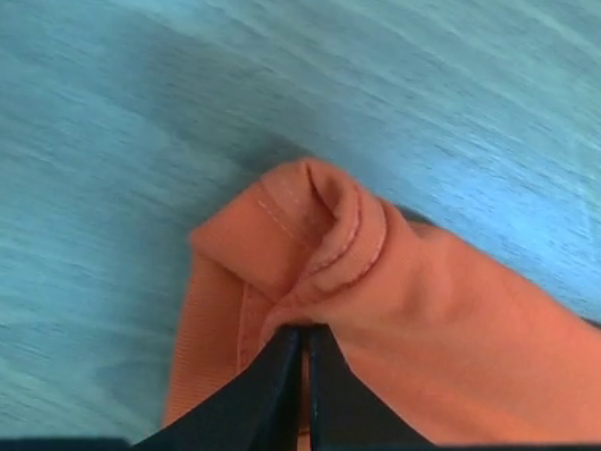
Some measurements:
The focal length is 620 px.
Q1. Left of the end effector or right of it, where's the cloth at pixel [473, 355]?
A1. right

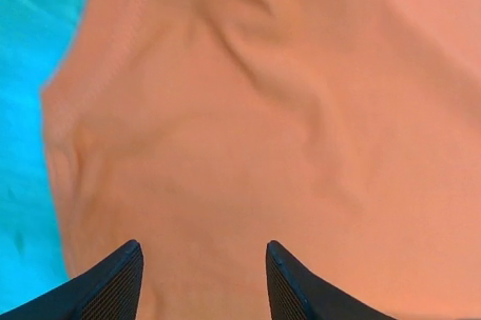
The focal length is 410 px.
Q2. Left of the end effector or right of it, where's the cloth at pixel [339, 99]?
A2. right

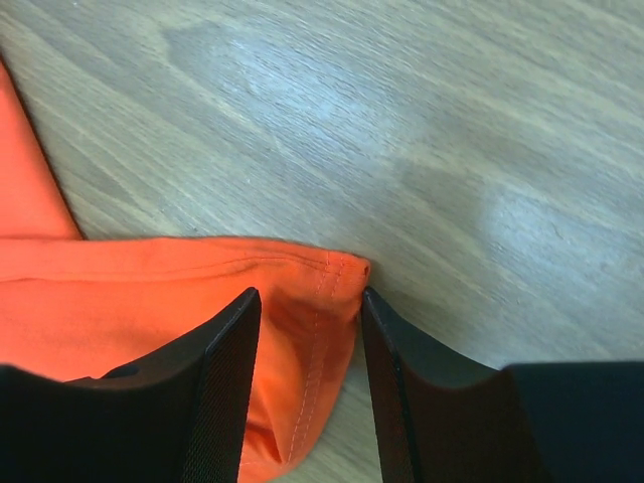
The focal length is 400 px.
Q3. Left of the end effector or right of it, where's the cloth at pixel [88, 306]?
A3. left

